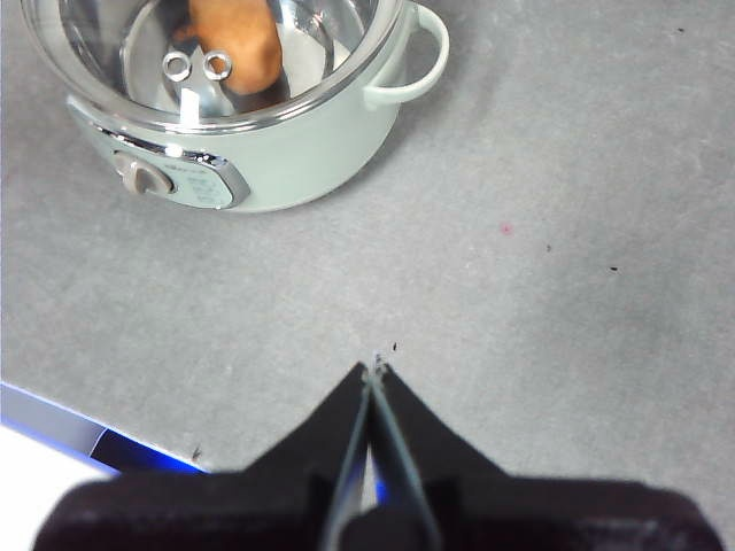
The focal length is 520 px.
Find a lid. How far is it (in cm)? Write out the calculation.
Pixel: (177, 66)
Edge pixels: (54, 66), (363, 66)
Apparent size = 363 - 54 = 309 px
Actual size ≈ 17.8 cm
Depth = focal length × actual size / apparent size = 520 × 17.8 / 309 = 30.0 cm
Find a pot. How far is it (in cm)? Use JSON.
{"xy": [190, 142], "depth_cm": 29.8}
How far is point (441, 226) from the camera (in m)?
0.425
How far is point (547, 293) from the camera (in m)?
0.410
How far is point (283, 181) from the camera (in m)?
0.358
